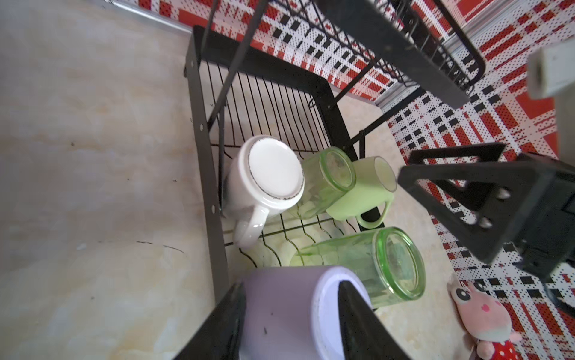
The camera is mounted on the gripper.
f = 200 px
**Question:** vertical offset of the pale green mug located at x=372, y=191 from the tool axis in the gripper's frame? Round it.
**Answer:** 6 cm down

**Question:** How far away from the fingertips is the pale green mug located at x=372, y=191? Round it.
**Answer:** about 23 cm

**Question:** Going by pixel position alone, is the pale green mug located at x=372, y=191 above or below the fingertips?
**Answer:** above

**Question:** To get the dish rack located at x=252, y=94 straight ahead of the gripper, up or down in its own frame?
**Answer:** up

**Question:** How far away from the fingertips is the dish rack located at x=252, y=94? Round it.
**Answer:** about 37 cm

